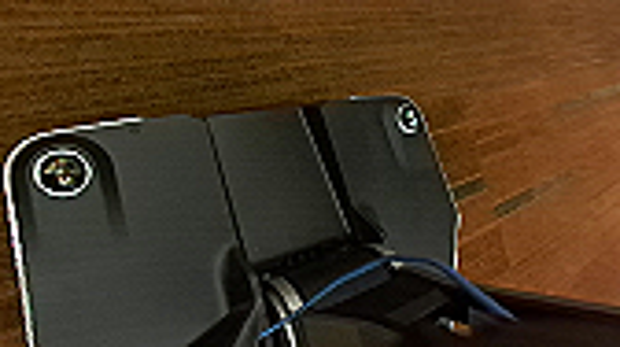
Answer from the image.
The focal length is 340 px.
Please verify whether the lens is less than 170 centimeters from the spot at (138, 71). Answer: yes
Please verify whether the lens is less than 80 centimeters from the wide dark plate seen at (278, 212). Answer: yes
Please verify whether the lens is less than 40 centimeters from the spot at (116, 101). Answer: no
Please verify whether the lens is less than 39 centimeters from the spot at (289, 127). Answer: no
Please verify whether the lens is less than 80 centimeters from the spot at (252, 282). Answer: yes
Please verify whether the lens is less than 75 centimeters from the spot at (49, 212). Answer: yes
